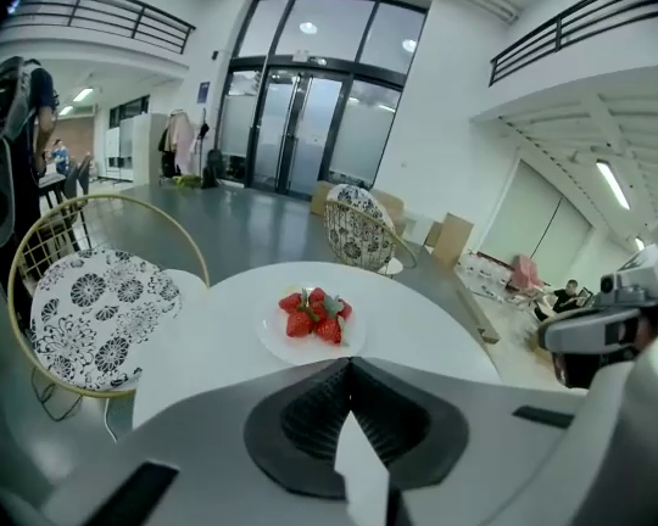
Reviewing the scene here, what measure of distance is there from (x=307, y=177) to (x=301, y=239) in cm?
183.0

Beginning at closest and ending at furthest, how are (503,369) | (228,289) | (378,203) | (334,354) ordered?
(334,354), (228,289), (378,203), (503,369)

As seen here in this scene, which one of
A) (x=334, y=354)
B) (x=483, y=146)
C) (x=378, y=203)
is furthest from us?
(x=483, y=146)

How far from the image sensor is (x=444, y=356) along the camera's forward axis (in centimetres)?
23.5

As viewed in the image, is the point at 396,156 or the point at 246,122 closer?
the point at 396,156

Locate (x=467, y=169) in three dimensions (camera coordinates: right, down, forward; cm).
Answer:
(233.5, -164.2, 249.0)

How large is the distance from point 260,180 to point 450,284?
13.041 feet

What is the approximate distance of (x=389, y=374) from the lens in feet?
0.26

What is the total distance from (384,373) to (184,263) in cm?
197.4

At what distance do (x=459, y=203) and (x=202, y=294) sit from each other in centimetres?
372.9

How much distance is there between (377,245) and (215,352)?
62.5 cm

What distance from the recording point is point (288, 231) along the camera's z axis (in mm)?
2395

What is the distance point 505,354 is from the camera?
143.8 cm

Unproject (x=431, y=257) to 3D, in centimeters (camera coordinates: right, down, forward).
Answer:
(175.1, -10.4, 286.6)

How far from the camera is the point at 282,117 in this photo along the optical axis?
300.3 centimetres

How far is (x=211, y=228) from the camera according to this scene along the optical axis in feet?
6.71

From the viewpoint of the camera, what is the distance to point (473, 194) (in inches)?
103.77

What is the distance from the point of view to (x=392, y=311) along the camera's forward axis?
308 mm

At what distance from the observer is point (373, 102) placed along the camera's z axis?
103.19 inches

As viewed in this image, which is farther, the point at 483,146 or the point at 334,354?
the point at 483,146

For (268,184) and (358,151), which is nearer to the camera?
(358,151)

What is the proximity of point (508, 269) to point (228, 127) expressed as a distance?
6.70 meters

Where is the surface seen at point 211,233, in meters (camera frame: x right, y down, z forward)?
(-1.360, -0.350, 1.963)
